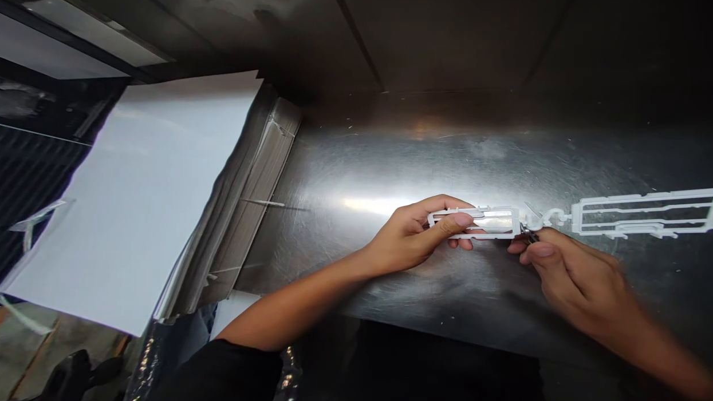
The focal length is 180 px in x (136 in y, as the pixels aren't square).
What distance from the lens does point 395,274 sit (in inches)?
10.79

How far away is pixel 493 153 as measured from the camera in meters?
0.25

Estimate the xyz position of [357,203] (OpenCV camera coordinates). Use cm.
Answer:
(0.3, 0.6, 33.2)

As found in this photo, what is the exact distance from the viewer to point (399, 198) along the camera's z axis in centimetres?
29.8

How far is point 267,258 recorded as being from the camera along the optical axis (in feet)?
1.29

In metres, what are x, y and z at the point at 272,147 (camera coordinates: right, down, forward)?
(-0.148, -0.132, 0.402)

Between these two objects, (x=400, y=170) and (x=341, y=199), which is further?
(x=341, y=199)

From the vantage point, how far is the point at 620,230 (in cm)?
9.4

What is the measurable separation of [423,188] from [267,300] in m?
0.29

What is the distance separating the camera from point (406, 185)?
29.9 cm

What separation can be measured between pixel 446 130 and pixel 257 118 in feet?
1.06

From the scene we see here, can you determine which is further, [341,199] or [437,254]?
[341,199]

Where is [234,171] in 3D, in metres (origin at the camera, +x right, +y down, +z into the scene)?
(-0.180, -0.060, 0.355)

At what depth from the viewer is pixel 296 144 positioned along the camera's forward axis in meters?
0.44

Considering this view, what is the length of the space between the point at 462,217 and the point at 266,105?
0.42 meters

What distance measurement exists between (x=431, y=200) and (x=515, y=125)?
0.26m

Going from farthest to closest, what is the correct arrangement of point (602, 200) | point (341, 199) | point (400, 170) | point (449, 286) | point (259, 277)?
point (259, 277) > point (341, 199) > point (400, 170) > point (449, 286) > point (602, 200)

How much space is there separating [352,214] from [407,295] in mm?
189

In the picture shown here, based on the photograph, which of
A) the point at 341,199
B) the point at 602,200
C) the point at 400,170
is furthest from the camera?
the point at 341,199

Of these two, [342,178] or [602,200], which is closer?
[602,200]

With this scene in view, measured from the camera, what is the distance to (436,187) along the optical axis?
274 mm

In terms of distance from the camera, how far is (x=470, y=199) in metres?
0.24

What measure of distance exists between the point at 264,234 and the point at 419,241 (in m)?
0.33
